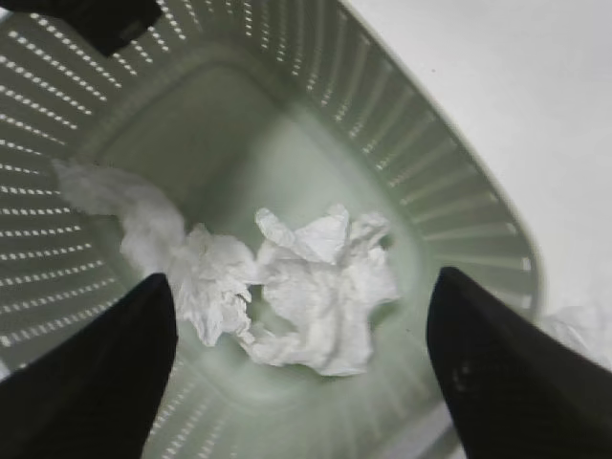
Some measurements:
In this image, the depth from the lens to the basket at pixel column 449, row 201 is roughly 25.3 cm.
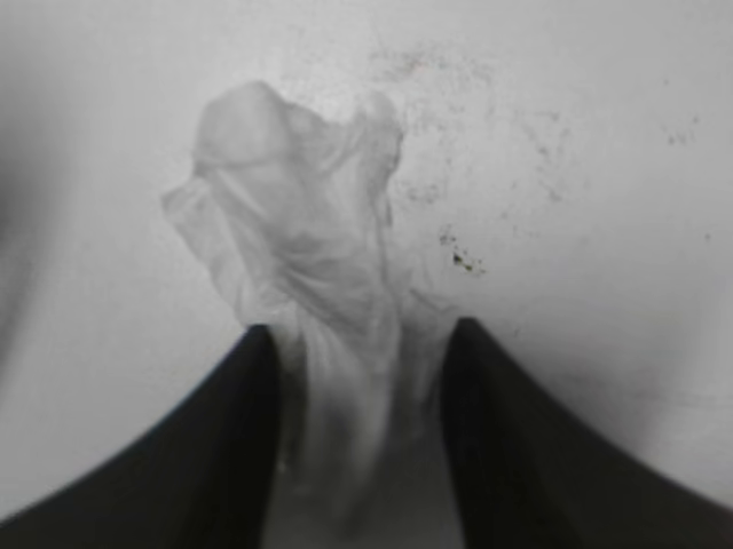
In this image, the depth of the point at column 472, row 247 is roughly 10.3 cm.
